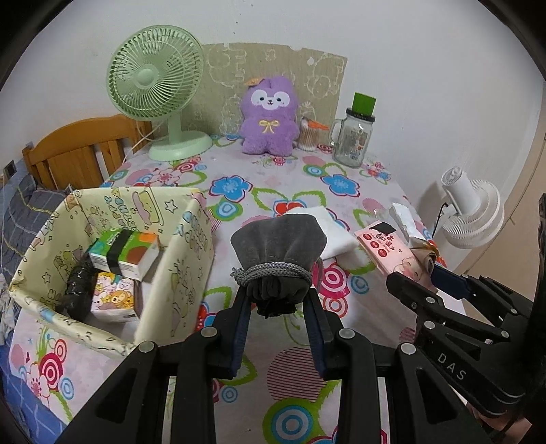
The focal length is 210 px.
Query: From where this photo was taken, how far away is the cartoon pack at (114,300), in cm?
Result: about 15.4 centimeters
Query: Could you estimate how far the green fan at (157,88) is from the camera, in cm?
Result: about 26.8 centimeters
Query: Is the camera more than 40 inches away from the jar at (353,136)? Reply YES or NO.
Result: NO
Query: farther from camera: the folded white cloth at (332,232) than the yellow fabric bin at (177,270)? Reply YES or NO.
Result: YES
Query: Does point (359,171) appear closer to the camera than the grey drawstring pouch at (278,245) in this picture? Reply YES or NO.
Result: NO
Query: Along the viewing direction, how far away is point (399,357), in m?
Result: about 0.060 meters
